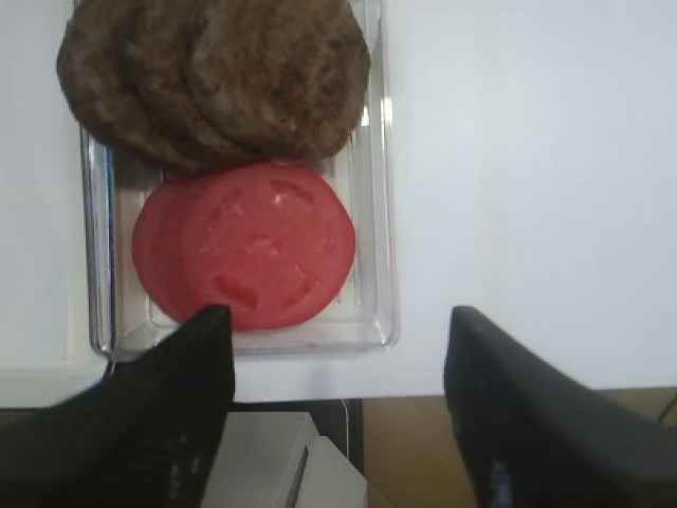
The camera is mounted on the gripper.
Q: What about the brown meat patty seen at (x=156, y=44), within 310 millimetres of the jaw tips? True or false?
A: True.
